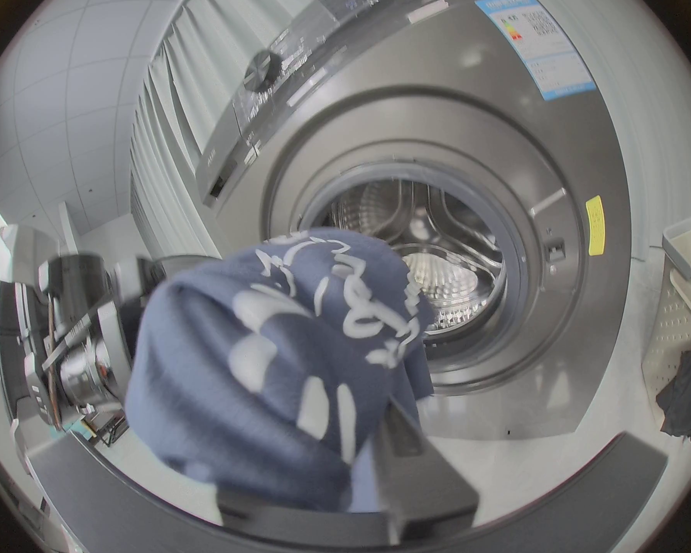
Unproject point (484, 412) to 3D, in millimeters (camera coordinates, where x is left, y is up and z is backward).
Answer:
(-265, -259, -288)

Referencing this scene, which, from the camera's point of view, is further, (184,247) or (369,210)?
(184,247)

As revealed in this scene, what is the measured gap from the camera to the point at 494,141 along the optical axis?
13.2 centimetres

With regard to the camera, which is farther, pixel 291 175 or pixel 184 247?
pixel 184 247

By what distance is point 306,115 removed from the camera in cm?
19.0

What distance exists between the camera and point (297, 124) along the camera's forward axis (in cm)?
20.0

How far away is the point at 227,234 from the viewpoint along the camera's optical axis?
1.277 ft

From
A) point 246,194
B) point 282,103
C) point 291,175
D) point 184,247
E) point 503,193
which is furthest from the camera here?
point 184,247

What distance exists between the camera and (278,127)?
212 mm

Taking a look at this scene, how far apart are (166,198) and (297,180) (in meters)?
1.860

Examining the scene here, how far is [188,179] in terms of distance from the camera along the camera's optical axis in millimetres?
1048

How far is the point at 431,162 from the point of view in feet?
0.559

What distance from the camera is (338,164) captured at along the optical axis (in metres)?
0.218

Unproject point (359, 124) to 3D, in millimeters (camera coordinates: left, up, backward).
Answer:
(-15, 162, -181)

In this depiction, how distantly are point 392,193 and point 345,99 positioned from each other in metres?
0.343

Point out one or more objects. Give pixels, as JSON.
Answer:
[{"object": "garment", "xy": [282, 366]}]

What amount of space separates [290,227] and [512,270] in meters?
0.303

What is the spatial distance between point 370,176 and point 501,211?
0.454 ft
